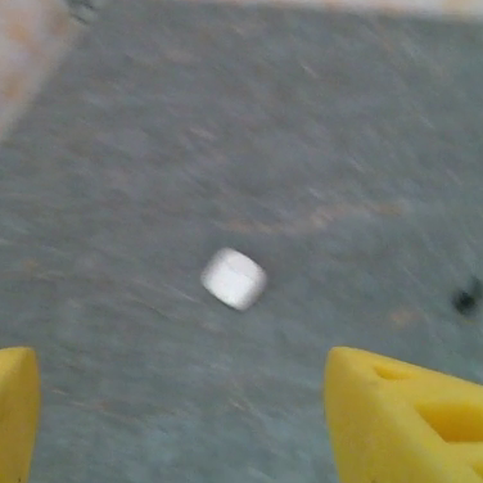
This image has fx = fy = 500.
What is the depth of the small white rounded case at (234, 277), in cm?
45.1
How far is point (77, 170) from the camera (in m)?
0.613
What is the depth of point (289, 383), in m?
0.406
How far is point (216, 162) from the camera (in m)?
0.549
